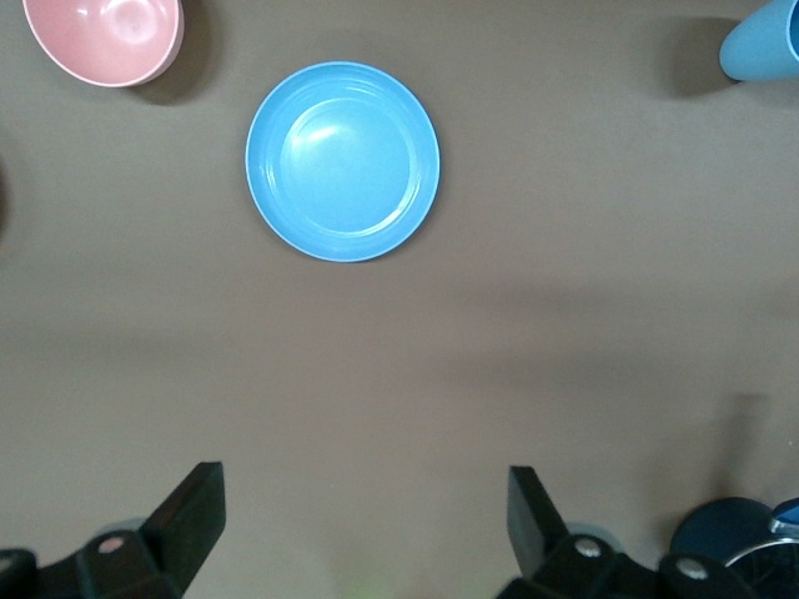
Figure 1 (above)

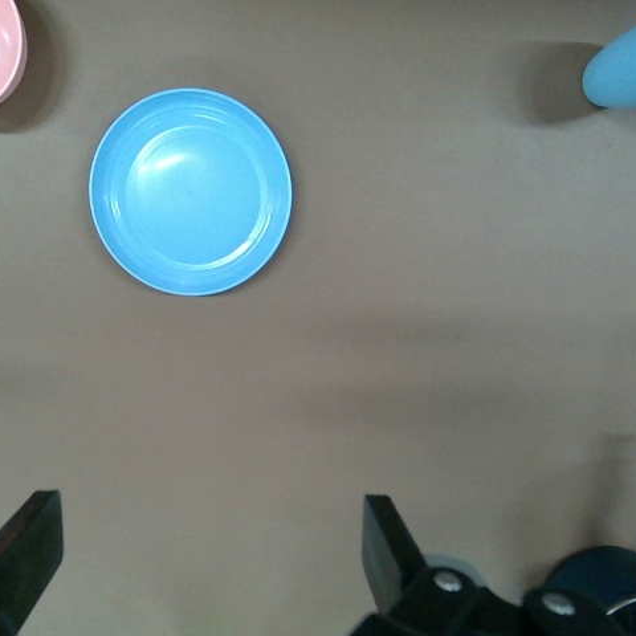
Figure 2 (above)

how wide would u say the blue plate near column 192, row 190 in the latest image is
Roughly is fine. 20 centimetres.
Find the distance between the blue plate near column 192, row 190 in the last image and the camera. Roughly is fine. 52 centimetres.
